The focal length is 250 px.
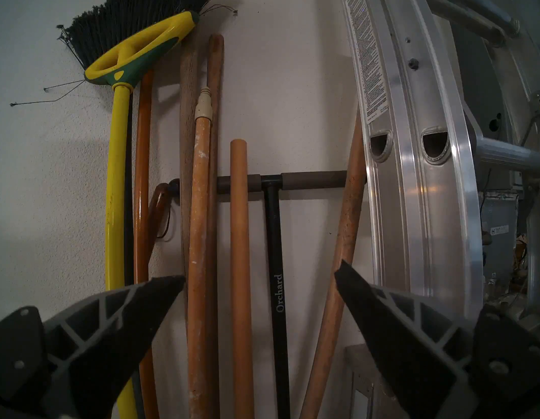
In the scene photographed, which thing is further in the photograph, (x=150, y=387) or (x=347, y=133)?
(x=347, y=133)

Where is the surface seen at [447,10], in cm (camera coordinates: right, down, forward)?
(33.1, -36.7, 36.3)

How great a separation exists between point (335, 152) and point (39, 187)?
0.630 meters

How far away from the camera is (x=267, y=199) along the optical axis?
492mm

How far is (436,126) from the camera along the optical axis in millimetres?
247

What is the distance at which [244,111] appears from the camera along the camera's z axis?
1.650 feet

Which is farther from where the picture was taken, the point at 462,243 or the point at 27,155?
the point at 27,155

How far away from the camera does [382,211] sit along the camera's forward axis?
12.39 inches

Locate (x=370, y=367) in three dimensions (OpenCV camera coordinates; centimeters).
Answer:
(21.5, 33.2, 48.2)

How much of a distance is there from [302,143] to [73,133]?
0.474 m

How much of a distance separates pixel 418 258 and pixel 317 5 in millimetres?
599

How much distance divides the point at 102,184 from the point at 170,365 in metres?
0.407

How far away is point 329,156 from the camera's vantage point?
54.5cm

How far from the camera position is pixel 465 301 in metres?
0.207

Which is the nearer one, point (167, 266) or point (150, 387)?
point (150, 387)

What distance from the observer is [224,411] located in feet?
1.583

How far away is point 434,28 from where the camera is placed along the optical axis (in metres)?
0.245
